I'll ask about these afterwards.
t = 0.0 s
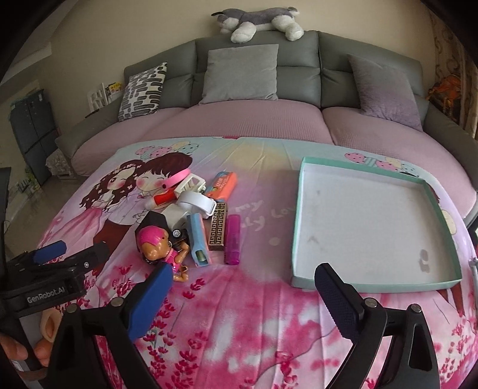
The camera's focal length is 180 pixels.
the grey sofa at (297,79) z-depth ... 767 millimetres
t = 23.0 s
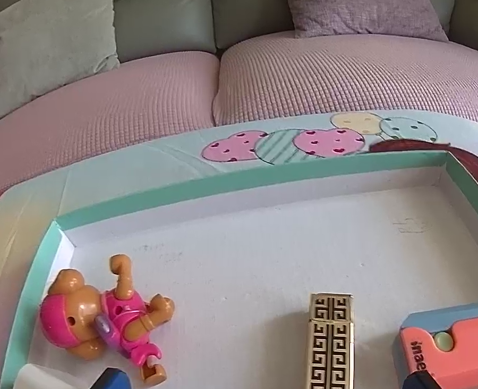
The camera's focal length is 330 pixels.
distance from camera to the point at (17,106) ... 686 millimetres
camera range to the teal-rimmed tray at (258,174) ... 210 millimetres
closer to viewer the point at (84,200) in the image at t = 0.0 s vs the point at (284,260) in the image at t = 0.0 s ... the point at (284,260) in the image at t = 0.0 s
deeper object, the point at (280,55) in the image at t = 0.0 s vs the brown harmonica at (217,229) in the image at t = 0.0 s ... the point at (280,55) in the image at t = 0.0 s
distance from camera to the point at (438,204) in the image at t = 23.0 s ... 200 millimetres
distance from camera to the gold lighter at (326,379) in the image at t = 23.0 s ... 113 millimetres
